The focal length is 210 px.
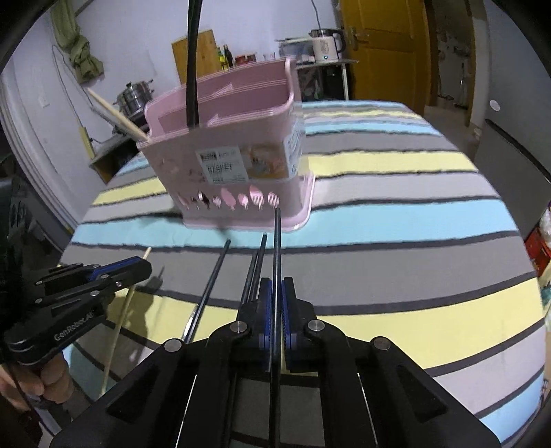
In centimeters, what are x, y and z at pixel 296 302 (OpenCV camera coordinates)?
(1.0, 3.3, 9.5)

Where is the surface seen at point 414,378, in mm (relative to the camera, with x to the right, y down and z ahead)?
(46, 48, 46)

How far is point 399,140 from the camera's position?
251 millimetres

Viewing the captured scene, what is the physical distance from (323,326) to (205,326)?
0.111 m

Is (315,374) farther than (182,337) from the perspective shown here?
No

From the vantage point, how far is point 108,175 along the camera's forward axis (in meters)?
1.110

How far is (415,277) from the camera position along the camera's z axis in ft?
0.438

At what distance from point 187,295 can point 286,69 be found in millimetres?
199

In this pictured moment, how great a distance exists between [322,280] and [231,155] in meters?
0.115

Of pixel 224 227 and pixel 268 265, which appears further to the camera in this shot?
pixel 224 227

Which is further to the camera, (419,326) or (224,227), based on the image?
(224,227)

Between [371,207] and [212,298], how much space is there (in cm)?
16.5

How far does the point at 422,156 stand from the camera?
0.218 metres

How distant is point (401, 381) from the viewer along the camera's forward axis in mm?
47

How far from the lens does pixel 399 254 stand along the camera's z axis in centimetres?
14.9

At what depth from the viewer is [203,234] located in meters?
0.214

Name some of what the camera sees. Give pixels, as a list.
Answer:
- black chopstick (277,248)

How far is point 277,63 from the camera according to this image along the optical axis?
155 millimetres
